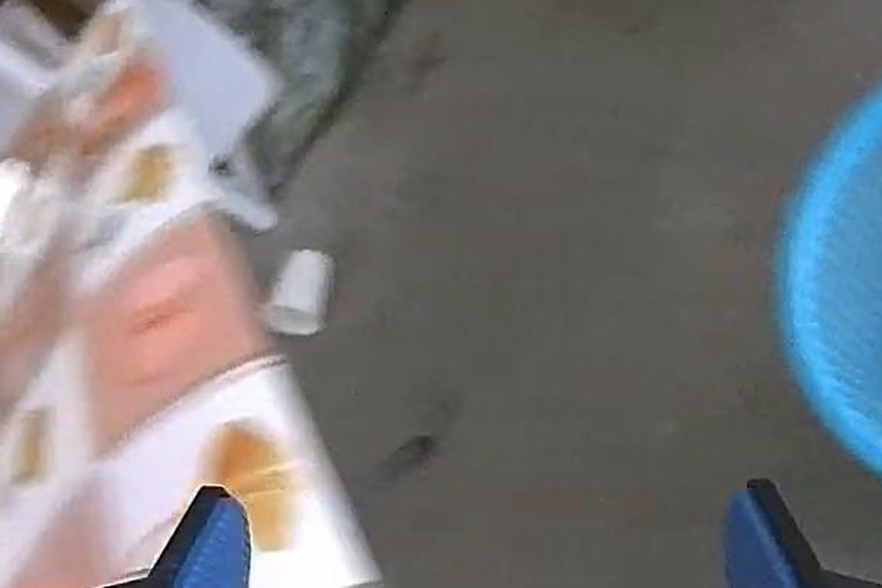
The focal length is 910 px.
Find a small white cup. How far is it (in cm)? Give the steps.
Pixel: (303, 288)
Opposite edges: (288, 336), (312, 250)
Size in pixels = sqrt((312 - 288)^2 + (336 - 250)^2) = 89 px
Real size: about 11.1 cm
Distance from the camera = focal length * real size / size in pixels = 910 * 11.1 / 89 = 113.5 cm
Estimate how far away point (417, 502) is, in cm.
85.1
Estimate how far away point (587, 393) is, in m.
0.777
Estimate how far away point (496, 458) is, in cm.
81.2
